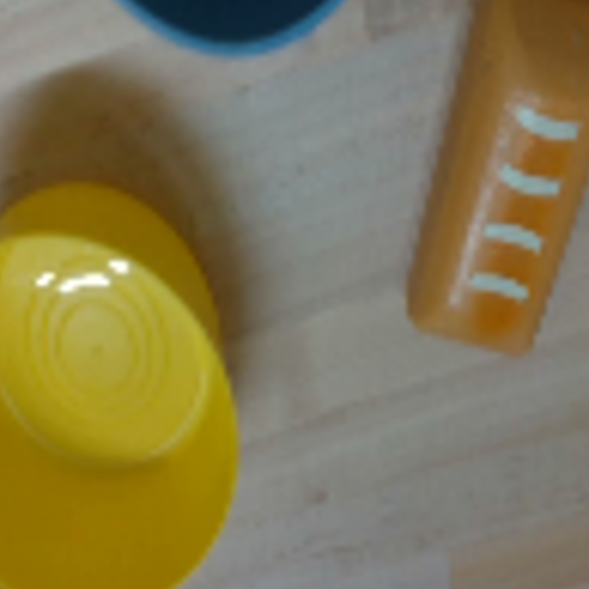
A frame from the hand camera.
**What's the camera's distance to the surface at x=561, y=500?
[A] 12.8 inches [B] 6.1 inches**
A

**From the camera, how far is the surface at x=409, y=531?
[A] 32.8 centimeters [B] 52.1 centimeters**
A

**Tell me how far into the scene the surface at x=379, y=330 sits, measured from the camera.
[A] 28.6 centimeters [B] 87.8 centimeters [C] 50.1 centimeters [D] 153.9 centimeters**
A

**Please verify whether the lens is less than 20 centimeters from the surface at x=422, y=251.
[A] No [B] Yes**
A

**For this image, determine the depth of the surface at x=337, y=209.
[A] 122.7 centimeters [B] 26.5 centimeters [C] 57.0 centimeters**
B

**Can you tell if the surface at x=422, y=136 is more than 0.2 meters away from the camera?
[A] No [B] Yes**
B

